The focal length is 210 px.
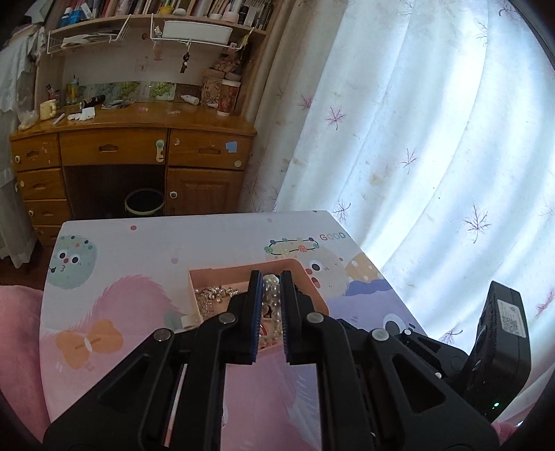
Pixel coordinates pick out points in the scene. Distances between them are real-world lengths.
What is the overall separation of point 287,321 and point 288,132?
0.659 meters

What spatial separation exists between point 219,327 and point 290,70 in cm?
82.8

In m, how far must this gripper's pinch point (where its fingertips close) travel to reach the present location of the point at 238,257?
0.255

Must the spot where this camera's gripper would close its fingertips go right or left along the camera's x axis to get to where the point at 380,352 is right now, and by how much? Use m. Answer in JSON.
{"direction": "right", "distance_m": 0.036}

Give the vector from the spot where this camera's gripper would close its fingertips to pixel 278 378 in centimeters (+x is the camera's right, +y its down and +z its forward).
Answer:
(0.9, 17.6, 9.1)

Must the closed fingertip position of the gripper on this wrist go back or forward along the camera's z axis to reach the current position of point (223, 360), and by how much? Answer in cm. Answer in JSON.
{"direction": "back", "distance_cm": 7.0}

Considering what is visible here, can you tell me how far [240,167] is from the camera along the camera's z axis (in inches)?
35.36

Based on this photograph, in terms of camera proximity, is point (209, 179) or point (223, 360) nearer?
point (223, 360)

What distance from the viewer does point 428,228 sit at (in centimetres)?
33.7

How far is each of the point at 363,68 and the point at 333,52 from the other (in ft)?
0.291

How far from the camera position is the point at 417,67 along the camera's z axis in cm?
28.8

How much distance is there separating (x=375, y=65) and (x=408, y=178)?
30.1 cm

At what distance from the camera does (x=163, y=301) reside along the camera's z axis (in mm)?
261

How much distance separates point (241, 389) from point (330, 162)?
22.14 inches

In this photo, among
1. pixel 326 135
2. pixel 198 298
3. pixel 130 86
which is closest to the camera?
pixel 198 298

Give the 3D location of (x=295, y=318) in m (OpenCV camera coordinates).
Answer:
(0.009, 0.040, 0.079)

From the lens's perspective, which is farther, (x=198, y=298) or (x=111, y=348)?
(x=198, y=298)

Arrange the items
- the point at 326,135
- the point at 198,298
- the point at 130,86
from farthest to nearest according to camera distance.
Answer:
the point at 130,86 → the point at 326,135 → the point at 198,298

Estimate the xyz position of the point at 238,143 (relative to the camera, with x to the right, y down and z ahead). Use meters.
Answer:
(-0.138, -0.301, 0.817)

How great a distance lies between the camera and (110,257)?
0.276m

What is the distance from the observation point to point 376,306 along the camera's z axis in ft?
1.199

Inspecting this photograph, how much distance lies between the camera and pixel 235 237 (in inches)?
16.31

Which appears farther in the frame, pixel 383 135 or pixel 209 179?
pixel 209 179

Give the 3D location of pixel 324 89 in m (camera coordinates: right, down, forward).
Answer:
(0.133, -0.331, 0.465)

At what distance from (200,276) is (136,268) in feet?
0.383

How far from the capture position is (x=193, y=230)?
392 mm

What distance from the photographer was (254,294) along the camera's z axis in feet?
0.311
